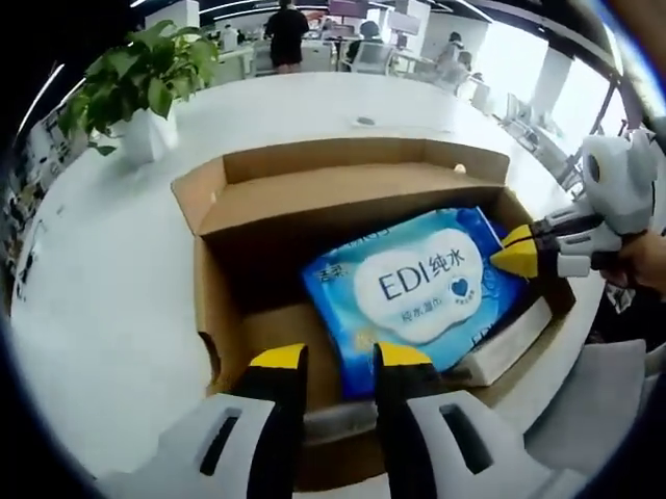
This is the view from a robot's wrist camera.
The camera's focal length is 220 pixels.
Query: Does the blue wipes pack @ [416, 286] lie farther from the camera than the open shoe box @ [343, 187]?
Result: No.
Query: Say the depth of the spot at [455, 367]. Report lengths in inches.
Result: 5.0in.
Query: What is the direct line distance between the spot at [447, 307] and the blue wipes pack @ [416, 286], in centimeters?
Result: Roughly 2.9cm in a straight line.
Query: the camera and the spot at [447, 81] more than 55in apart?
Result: Yes.
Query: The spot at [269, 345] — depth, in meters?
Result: I'd say 0.164m.
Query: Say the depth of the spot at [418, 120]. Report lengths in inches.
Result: 18.5in.
